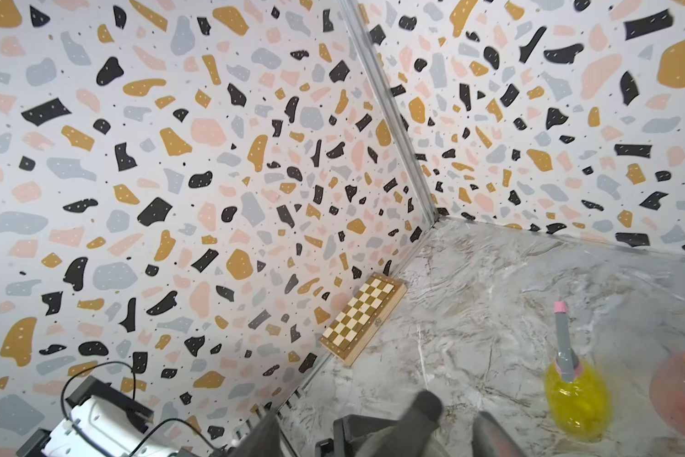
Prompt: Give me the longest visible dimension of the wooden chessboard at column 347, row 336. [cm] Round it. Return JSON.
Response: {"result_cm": 24}

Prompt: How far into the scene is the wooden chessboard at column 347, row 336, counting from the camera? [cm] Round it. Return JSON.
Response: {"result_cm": 77}

